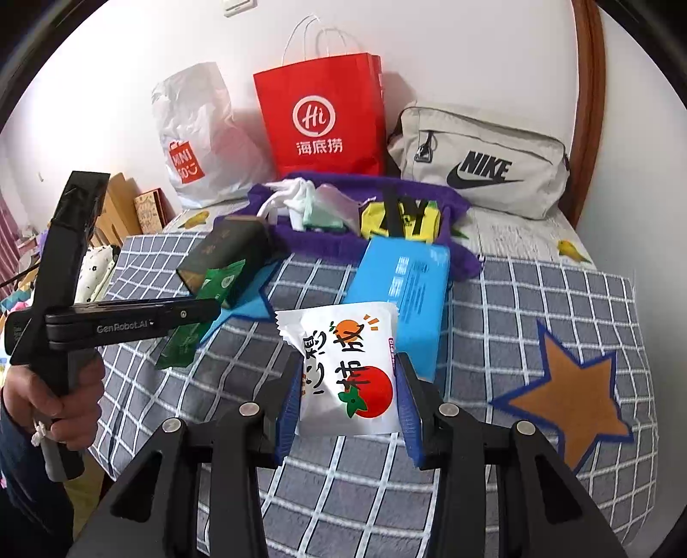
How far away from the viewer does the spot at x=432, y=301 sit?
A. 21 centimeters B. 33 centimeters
A.
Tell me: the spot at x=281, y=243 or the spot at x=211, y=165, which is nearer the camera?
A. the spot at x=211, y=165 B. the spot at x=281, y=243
B.
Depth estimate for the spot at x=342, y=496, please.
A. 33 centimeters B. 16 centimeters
B.
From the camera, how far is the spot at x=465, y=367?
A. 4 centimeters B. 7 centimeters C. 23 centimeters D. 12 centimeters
C.
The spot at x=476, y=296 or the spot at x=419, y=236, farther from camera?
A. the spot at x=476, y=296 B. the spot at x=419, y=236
B.
